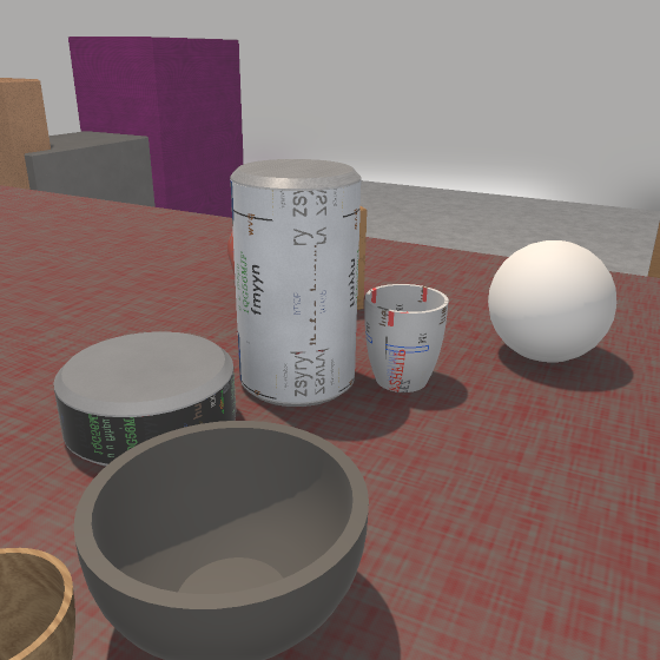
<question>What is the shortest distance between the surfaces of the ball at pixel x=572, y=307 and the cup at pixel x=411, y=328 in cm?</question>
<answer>3.9</answer>
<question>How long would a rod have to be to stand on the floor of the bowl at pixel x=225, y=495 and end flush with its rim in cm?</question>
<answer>4.3</answer>
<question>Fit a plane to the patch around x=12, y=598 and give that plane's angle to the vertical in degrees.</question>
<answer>10</answer>
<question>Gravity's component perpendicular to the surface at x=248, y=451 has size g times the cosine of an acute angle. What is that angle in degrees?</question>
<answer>85</answer>
